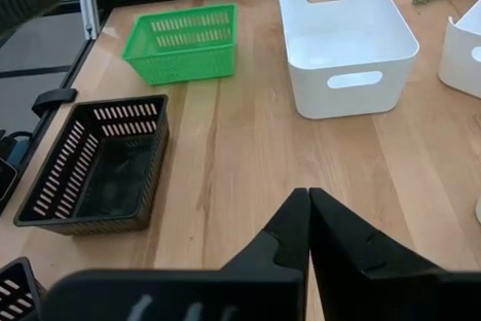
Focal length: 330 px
Give the distance from the end effector fingertips to the black slotted plastic basket near (91, 194). (in centimeters) 31.9 cm
